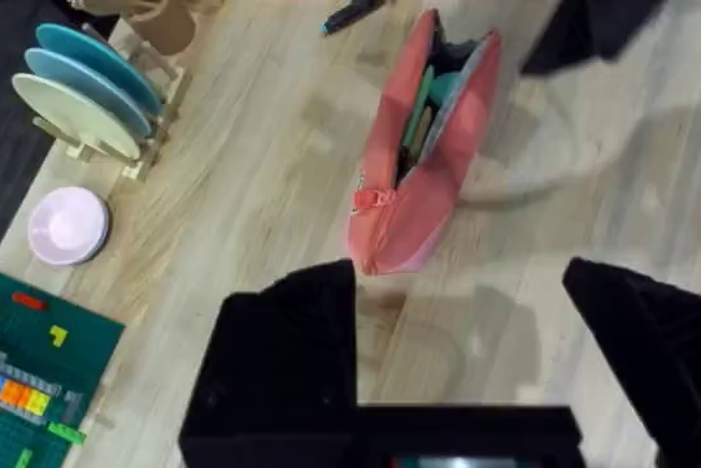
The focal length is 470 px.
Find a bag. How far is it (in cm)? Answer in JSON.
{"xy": [404, 202], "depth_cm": 36.3}
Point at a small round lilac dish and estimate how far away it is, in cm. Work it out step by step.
Pixel: (69, 216)
Opposite edges: (27, 226), (108, 226)
Size in the image = 108 − 27 = 81 px
Real size ≈ 8.5 cm
Distance from the camera = focal length × real size ÷ size in the image = 470 × 8.5 ÷ 81 = 49.3 cm
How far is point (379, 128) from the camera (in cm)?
39.0
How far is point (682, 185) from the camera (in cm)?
43.3
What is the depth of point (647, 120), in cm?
44.9
